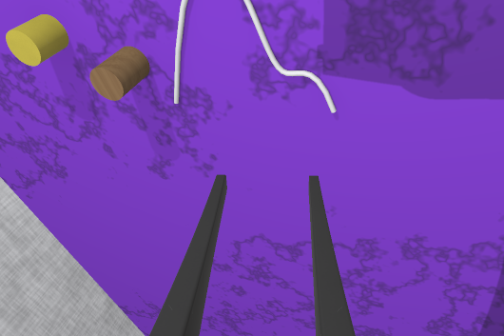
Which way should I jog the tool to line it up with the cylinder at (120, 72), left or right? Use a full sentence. Relative to my fingers, the cylinder at (120, 72) is on my left.
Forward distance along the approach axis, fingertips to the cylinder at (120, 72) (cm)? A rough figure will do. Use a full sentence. The along-axis distance from the fingertips to the cylinder at (120, 72) works out to 16 centimeters.
